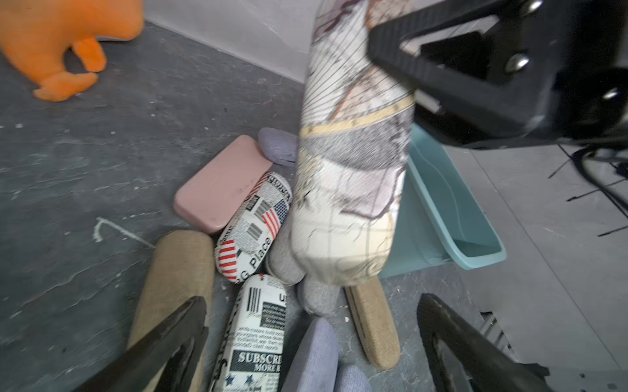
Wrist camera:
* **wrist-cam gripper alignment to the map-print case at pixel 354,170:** Right: 2.1cm, up: 4.4cm.
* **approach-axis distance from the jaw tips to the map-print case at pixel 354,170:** 4.2cm.
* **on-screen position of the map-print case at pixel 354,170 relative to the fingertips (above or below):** Above.
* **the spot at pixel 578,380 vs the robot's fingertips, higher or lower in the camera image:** Lower.
